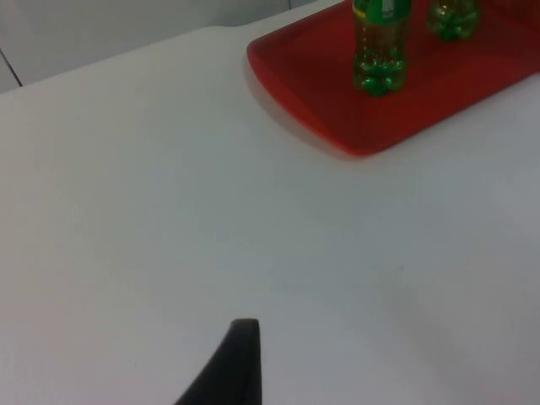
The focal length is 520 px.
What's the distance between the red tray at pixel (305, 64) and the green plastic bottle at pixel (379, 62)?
0.115 metres
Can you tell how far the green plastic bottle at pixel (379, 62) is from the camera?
0.574 metres
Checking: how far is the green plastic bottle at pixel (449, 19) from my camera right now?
0.641 metres
